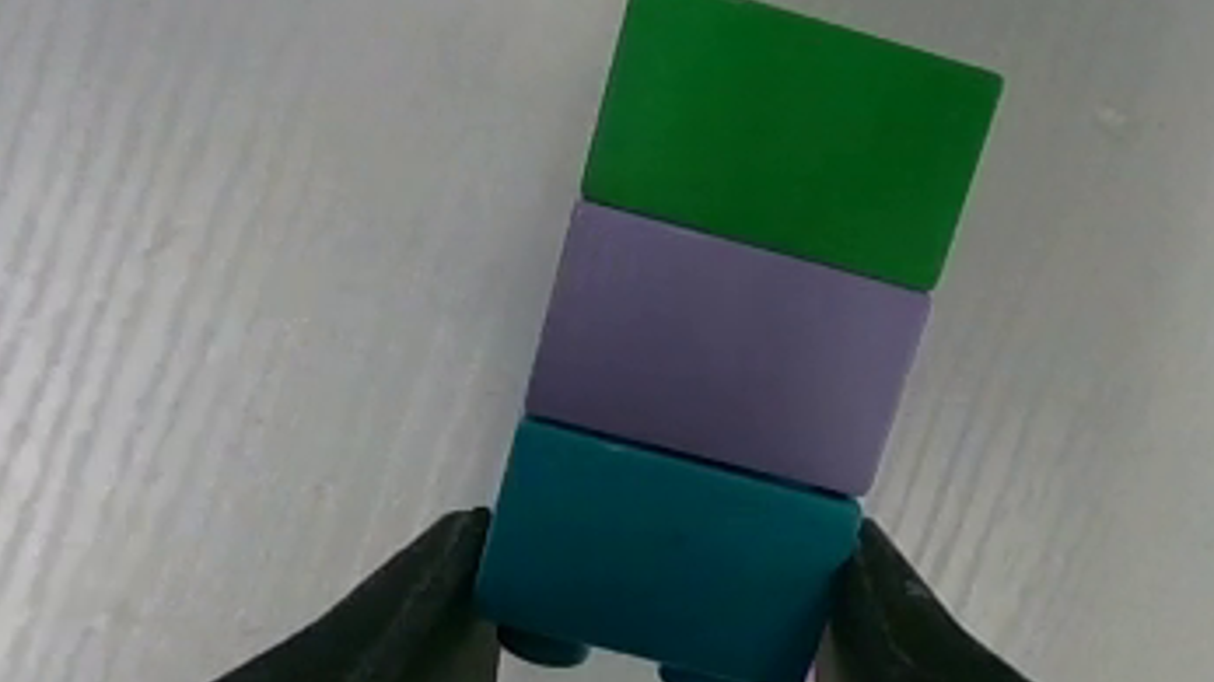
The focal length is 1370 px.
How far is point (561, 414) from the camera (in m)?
0.118
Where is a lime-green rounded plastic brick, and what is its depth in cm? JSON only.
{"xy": [760, 127], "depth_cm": 11.3}
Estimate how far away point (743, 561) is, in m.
0.121
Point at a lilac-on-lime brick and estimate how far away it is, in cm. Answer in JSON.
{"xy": [690, 341], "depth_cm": 11.7}
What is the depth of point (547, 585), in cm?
12.1
